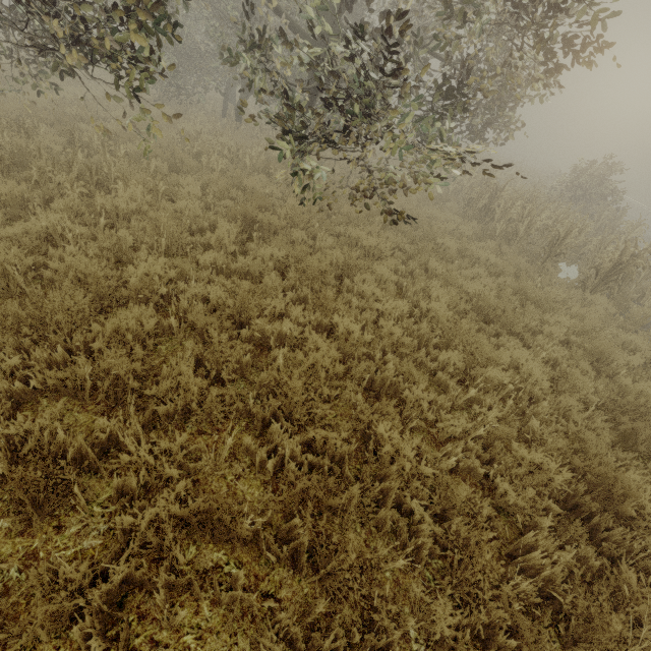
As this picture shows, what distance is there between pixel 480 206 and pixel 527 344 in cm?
816

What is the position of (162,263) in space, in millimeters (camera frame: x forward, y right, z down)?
(4660, -2337, -881)

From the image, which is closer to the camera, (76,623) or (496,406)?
(76,623)

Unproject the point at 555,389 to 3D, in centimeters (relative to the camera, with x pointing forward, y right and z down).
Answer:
(547, 387, 107)

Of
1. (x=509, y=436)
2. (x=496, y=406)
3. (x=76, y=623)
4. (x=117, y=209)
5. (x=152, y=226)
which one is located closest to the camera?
(x=76, y=623)

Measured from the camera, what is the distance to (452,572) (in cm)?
282

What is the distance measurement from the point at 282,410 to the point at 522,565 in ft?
8.83

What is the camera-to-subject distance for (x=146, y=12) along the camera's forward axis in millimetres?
3914

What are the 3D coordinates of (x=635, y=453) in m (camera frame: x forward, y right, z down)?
(4.45, 4.24, 1.75)

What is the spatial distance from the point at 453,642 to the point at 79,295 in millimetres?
5069

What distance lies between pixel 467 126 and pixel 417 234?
165 inches

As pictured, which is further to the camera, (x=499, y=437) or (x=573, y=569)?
(x=499, y=437)

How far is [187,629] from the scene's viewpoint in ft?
7.43

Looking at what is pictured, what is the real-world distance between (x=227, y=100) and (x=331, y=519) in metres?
19.6

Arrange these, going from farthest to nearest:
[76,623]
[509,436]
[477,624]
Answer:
[509,436] > [477,624] > [76,623]

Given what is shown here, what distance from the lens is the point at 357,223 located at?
878 centimetres

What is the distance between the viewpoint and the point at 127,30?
456 cm

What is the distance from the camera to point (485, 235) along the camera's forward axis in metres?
11.3

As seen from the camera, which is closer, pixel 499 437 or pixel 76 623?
pixel 76 623

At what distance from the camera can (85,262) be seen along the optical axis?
437 cm

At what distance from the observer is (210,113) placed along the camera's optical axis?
16.2 m

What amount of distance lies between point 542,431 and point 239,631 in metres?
4.13

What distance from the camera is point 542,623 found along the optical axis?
112 inches
